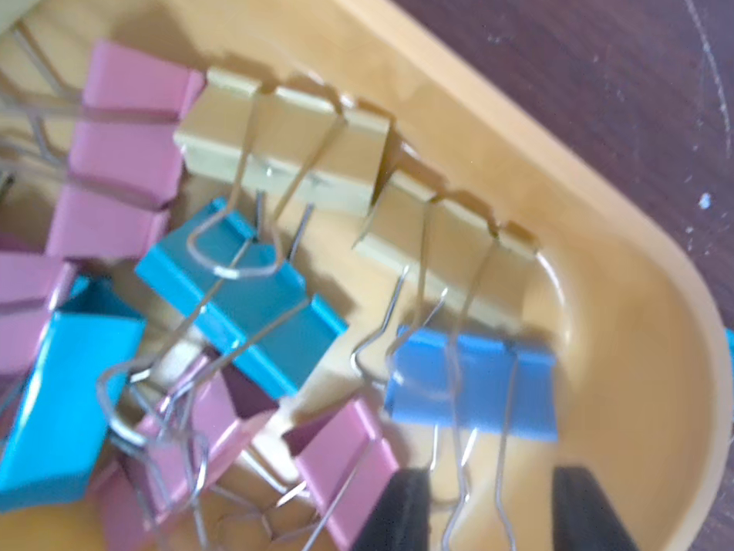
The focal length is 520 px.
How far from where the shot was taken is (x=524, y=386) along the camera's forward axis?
0.557 ft

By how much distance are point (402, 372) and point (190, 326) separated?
65 mm

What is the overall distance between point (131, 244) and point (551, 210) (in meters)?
0.124

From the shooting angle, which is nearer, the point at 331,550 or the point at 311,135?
the point at 311,135

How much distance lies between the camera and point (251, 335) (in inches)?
6.11

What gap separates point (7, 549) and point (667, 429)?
0.167 meters

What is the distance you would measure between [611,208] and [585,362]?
7.1cm

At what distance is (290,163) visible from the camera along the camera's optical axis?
0.495ft

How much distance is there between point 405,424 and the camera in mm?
181

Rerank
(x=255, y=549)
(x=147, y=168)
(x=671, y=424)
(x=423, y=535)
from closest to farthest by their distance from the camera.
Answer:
1. (x=423, y=535)
2. (x=671, y=424)
3. (x=147, y=168)
4. (x=255, y=549)

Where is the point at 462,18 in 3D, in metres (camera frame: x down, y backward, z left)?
(-0.078, -0.158, -0.031)

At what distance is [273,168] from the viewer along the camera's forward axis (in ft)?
0.500

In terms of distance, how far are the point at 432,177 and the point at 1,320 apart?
12.2cm

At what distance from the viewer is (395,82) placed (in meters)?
0.153

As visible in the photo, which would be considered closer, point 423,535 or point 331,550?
point 423,535

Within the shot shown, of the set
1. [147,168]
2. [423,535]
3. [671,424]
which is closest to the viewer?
[423,535]

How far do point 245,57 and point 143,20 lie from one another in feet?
0.096

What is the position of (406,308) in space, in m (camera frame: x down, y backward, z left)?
(0.010, -0.174, -0.015)

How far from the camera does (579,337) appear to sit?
167 mm

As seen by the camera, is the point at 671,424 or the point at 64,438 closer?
the point at 671,424

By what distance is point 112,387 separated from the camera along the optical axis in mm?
164

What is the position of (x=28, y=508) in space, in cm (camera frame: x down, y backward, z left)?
(5.5, -16.5, 8.6)

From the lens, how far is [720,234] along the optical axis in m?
0.173
